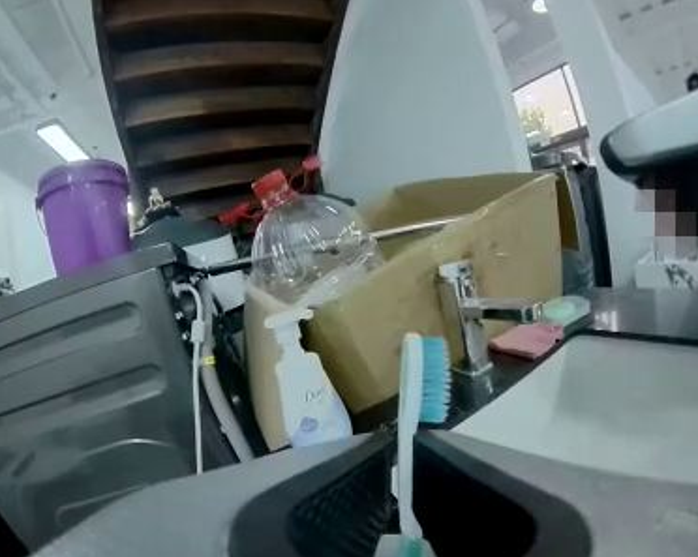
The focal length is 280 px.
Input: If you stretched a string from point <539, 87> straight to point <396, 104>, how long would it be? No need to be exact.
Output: 655 cm
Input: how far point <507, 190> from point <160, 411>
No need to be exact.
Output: 82 cm
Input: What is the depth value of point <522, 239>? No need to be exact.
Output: 47 cm
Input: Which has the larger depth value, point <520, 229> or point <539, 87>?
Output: Point <539, 87>
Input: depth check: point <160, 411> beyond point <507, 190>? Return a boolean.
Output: False
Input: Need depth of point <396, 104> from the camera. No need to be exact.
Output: 131 cm
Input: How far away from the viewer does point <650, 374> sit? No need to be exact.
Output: 24 cm
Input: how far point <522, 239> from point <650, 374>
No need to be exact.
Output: 32 cm
